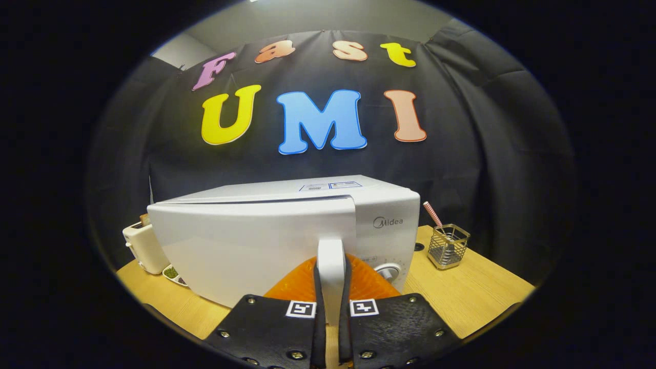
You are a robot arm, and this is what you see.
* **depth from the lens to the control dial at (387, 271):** 15.8 cm
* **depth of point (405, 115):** 58.6 cm
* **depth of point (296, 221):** 14.0 cm
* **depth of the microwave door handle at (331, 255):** 12.6 cm
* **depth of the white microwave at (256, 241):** 14.1 cm
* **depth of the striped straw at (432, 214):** 35.3 cm
